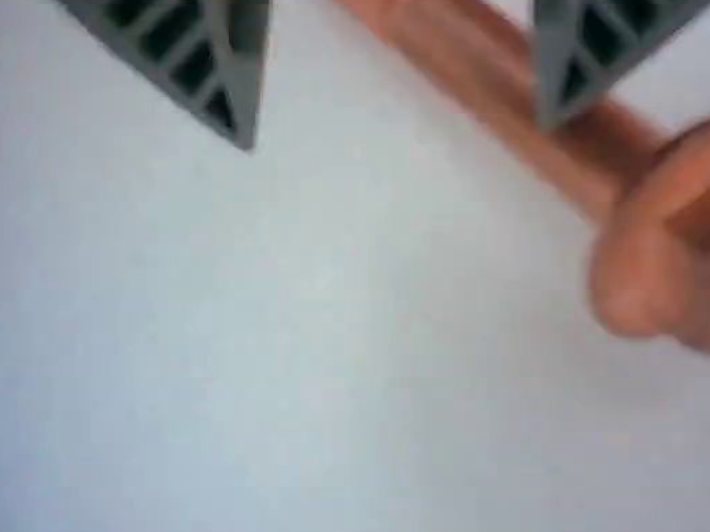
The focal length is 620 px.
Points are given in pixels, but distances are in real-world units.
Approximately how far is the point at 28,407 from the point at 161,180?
0.056 m

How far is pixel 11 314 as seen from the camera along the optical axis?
4.90 inches

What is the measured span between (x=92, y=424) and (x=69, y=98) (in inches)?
2.82

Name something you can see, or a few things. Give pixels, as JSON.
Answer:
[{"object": "copper bolt", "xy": [474, 52]}]

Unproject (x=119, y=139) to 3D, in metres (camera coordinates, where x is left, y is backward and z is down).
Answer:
(0.051, -0.131, -0.027)

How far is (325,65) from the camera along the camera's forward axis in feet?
0.509

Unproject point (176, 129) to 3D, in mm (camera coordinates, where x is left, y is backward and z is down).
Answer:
(40, -137, -31)

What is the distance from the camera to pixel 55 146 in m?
0.124

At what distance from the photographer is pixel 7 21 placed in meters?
0.116

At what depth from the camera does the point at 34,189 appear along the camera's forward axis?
0.404 feet

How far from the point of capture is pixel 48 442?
0.134 m

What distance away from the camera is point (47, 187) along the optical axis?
0.408ft

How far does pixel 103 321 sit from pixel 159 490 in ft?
0.147

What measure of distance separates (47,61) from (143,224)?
0.125ft

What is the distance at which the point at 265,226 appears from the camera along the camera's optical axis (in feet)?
0.500
